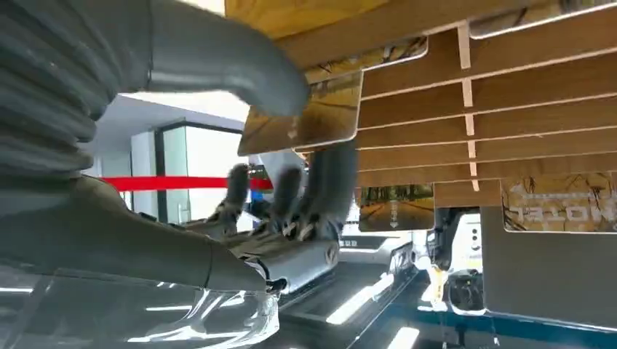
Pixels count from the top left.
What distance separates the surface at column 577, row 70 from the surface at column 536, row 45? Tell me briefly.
approx 0.034 metres
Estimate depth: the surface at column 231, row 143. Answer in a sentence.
The camera is 3.697 metres from the surface at column 231, row 143.
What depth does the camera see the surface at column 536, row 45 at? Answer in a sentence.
The camera is 0.115 metres from the surface at column 536, row 45.
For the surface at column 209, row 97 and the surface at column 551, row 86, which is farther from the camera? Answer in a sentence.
The surface at column 209, row 97 is further away.
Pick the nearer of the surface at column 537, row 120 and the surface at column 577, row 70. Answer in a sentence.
That's the surface at column 577, row 70.
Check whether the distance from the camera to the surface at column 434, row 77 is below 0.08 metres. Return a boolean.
False
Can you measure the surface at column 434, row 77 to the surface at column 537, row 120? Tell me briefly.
0.065 metres
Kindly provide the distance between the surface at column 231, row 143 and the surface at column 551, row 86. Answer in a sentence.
That's roughly 3.722 metres.
